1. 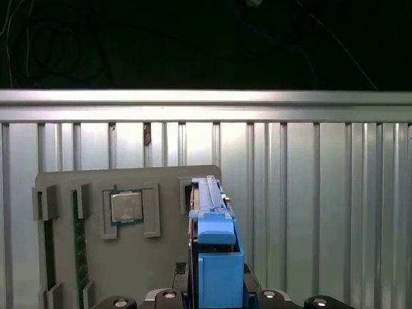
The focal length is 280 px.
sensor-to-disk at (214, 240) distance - 4.7 inches
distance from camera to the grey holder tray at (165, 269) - 12.3 inches
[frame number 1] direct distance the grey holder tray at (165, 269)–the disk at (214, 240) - 8.6 inches
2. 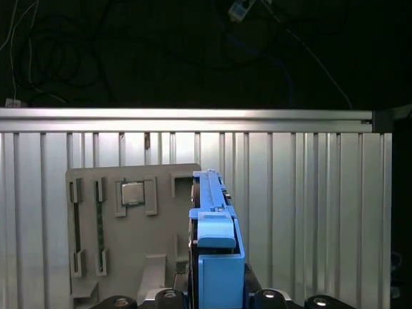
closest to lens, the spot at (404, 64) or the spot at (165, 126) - The spot at (165, 126)
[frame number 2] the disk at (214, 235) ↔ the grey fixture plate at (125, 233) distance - 13.6 inches
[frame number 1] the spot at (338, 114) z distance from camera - 13.4 inches
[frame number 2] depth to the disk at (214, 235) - 4.6 inches
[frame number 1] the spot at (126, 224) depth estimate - 12.2 inches
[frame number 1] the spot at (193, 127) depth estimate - 12.8 inches
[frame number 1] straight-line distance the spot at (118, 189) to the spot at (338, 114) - 10.5 inches
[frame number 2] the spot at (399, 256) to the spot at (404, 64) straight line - 36.2 inches
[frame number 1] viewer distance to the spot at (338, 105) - 13.4 inches
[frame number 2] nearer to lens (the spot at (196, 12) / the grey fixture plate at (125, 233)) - The grey fixture plate at (125, 233)
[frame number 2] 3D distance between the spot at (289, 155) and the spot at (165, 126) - 8.2 inches
